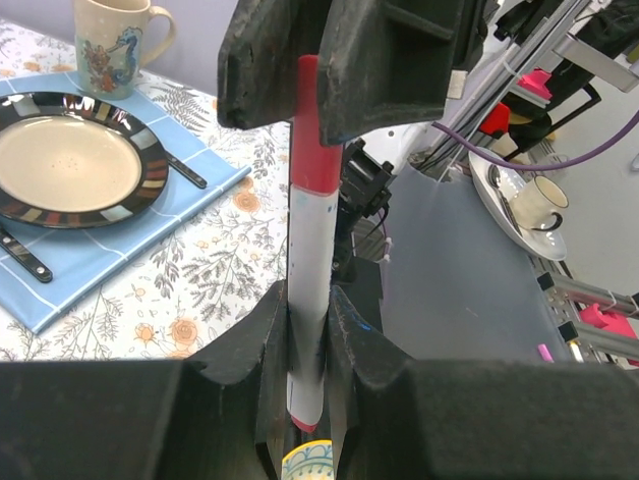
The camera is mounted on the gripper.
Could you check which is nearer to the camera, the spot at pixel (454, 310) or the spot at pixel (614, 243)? Closer: the spot at pixel (454, 310)
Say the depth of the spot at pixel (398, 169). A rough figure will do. It's about 20 inches away.
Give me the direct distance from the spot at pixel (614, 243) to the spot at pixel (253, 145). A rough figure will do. I'd say 91 inches.
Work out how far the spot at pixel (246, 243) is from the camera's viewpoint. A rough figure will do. I'd estimate 21 inches.
